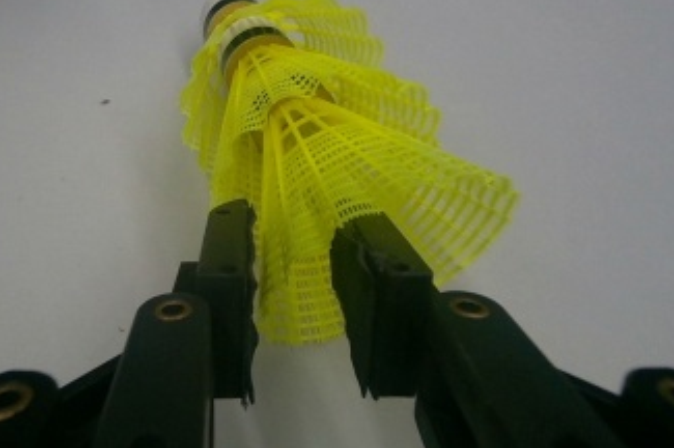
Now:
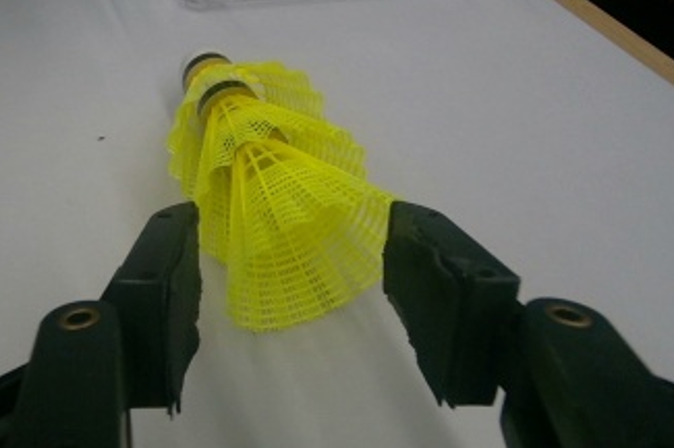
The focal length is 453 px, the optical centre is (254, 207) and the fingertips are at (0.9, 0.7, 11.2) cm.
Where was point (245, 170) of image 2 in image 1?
[282, 138]
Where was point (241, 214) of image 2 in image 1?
[278, 197]
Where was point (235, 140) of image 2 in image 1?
[269, 96]
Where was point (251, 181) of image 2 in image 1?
[291, 153]
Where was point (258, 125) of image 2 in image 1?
[300, 77]
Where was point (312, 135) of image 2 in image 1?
[366, 96]
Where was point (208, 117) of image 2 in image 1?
[234, 71]
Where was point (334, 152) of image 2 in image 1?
[396, 117]
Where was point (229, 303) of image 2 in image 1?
[259, 310]
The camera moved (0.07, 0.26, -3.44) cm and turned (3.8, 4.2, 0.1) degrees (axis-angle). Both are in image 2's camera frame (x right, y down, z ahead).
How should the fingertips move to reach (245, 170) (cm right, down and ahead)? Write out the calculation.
Same point in image 1: (282, 138)
Lens distortion: small
With the camera's turn undone = (282, 138) rotated by (-3.8, -4.2, -0.1) degrees = (249, 169)
Shift in x = 249 - 245 = 4 px, too small to triangulate
Estimated depth: about 14.3 cm
Right of the camera = (x - centre x) * depth / focal length = (245 - 254) * 14.3 / 453 = -0.3 cm
Down from the camera = (y - centre y) * depth / focal length = (170 - 207) * 14.3 / 453 = -1.2 cm
Offset = (right, down, depth) - fingertips = (-0.3, -1.2, 14.3) - (0.9, 0.7, 11.2) = (-1.2, -1.9, 3.1) cm
Would the fingertips close on that exact spot? no
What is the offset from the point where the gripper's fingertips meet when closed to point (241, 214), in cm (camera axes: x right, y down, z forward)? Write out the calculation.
Same point in image 1: (278, 197)
Lens distortion: small
With the camera's turn undone = (278, 197) rotated by (-3.8, -4.2, -0.1) degrees = (245, 227)
Shift in y = 227 - 214 = 13 px
Pixels from centre = 227 - 207 = 20 px
Depth = (focal length * move down - pixels from centre * move ahead) / shift = (453 * 0.26 - 20 * (-3.44)) / 13 = (117.78 - (-68.8)) / 13 = 186.58 / 13 = 14.4 cm
Right of the camera = (x - centre x) * depth / focal length = (241 - 254) * 14.4 / 453 = -0.4 cm
Down from the camera = (y - centre y) * depth / focal length = (214 - 207) * 14.4 / 453 = 0.2 cm
Offset = (right, down, depth) - fingertips = (-0.4, 0.2, 14.4) - (0.9, 0.7, 11.2) = (-1.3, -0.5, 3.2) cm
Would the fingertips close on that exact spot? no
